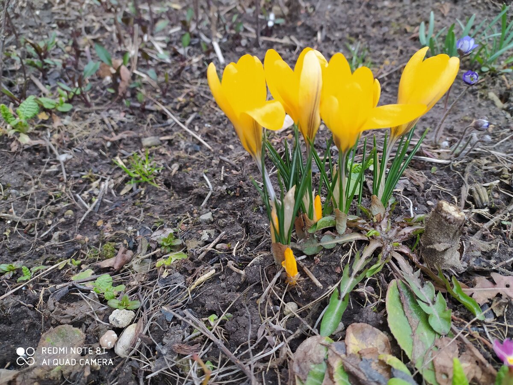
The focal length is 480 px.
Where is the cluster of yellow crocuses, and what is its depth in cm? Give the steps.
Location: (324, 100)
Opposite edges: (221, 108), (449, 86)
Size in pixels = sqrt((449 - 221)^2 + (108 - 86)^2) = 229 px
True size ≈ 9.6 cm
Distance from the camera = focal length * true size / size in pixels = 480 * 9.6 / 229 = 20.1 cm
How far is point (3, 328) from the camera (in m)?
0.243
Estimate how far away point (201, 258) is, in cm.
27.1
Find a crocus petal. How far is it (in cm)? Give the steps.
Location: (309, 96)
Opposite edges: (308, 139), (312, 49)
Size in pixels = sqrt((312 - 308)^2 + (139 - 49)^2) = 90 px
True size ≈ 3.7 cm
Distance from the camera = focal length * true size / size in pixels = 480 * 3.7 / 90 = 19.7 cm
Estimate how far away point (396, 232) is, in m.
0.241
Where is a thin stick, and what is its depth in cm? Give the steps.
Location: (214, 339)
Opposite edges: (164, 307), (255, 381)
Size in pixels = sqrt((255 - 164)^2 + (381 - 307)^2) = 117 px
True size ≈ 5.5 cm
Distance from the camera = focal length * true size / size in pixels = 480 * 5.5 / 117 = 22.6 cm
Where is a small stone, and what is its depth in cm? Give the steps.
Location: (125, 341)
Opposite edges: (119, 356), (133, 323)
Size in pixels = sqrt((133 - 119)^2 + (356 - 323)^2) = 36 px
True size ≈ 1.8 cm
Distance from the camera = focal length * true size / size in pixels = 480 * 1.8 / 36 = 24.0 cm
